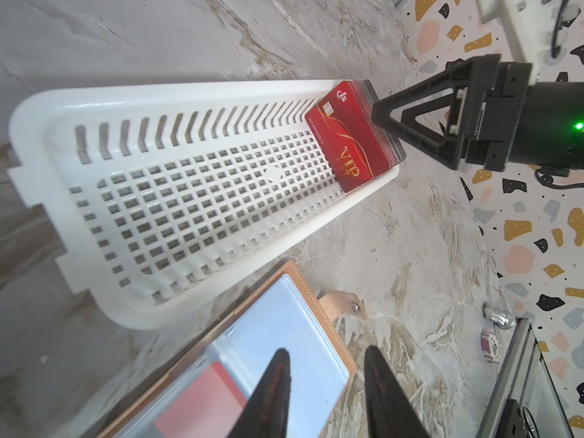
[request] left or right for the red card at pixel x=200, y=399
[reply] Left!
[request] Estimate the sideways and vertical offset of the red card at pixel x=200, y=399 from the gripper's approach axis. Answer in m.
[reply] To center the red card at pixel x=200, y=399 on the tool axis, the gripper moves 0.071 metres to the left and 0.065 metres down.
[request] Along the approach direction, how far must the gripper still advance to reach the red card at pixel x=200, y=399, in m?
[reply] Close to 0.025 metres.
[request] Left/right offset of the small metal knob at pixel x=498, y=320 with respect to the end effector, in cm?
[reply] Best guess: 27.1 centimetres to the right.
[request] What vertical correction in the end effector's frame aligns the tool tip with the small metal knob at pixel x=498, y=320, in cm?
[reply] Move the gripper 24.6 centimetres down.
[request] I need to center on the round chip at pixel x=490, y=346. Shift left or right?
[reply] Right.
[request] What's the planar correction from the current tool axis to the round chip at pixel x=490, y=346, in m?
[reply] Move 0.238 metres to the right and 0.252 metres down.
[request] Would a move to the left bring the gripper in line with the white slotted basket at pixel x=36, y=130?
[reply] Yep
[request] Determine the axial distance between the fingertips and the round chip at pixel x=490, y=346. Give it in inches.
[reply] 7.9 inches or so.
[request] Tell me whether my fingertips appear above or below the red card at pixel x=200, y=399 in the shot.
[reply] In the shot, the fingertips are above the red card at pixel x=200, y=399.
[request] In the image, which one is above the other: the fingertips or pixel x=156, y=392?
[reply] In the image, the fingertips are above pixel x=156, y=392.
